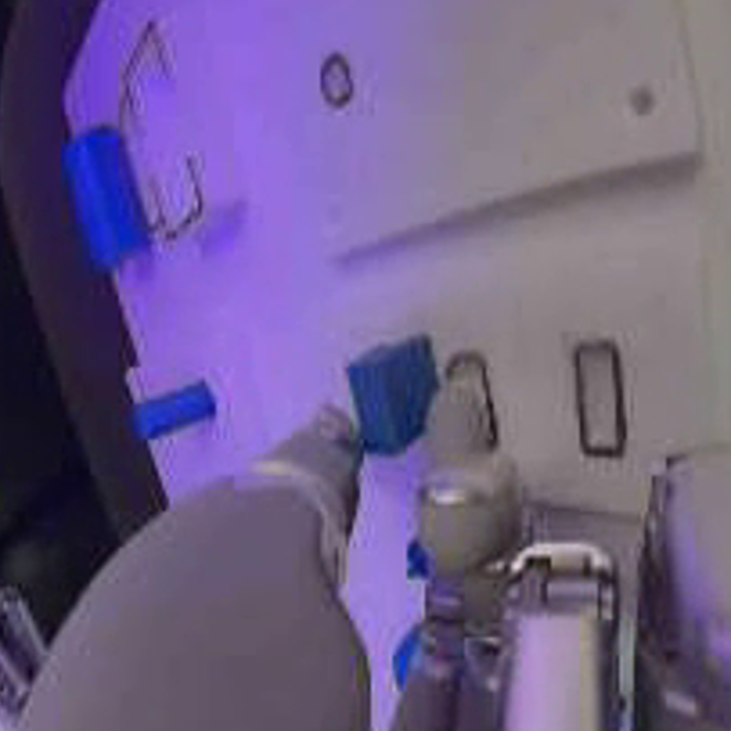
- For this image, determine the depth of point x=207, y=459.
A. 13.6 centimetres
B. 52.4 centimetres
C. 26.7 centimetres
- C
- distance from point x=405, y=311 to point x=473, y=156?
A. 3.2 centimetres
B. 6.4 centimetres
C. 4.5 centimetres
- C
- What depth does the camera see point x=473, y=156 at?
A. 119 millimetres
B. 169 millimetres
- A
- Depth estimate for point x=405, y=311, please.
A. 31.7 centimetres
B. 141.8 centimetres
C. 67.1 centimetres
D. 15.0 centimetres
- D
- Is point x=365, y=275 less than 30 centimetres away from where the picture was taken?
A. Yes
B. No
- A
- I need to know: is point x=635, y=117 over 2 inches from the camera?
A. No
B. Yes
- B
